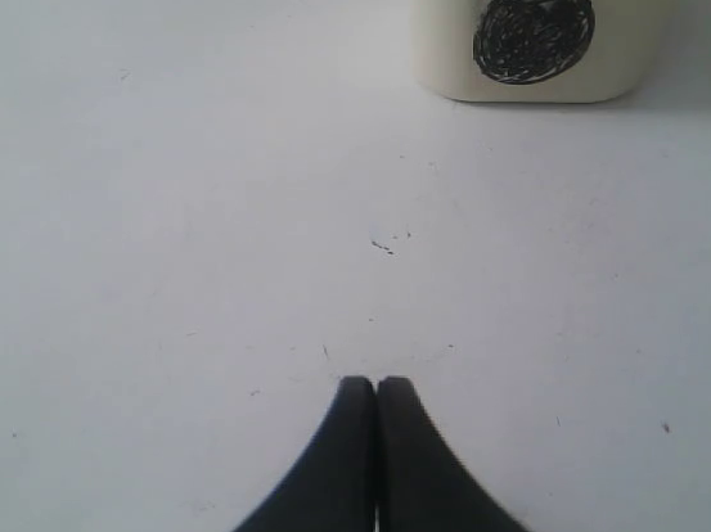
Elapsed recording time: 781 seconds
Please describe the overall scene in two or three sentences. A whitish surface marked with small dark specks and scuffs fills most of the view. At the top, towards the right, part of a cream object with rounded lower corners and a scribbled black round patch can be seen. Two dark gripper fingers, close together, extend into view from below.
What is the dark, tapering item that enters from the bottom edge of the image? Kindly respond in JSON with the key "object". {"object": "gripper fingers"}
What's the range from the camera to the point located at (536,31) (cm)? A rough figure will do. 36 cm
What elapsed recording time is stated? 781 seconds
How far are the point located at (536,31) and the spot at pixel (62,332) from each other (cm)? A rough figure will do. 29 cm
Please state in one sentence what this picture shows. The picture shows a pale, scuffed surface with a cream-coloured object partly visible at the top and dark gripper fingers at the bottom.
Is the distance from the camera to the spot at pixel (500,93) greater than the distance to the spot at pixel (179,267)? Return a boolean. true
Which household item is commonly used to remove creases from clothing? An iron
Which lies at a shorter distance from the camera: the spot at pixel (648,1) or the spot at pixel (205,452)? the spot at pixel (205,452)
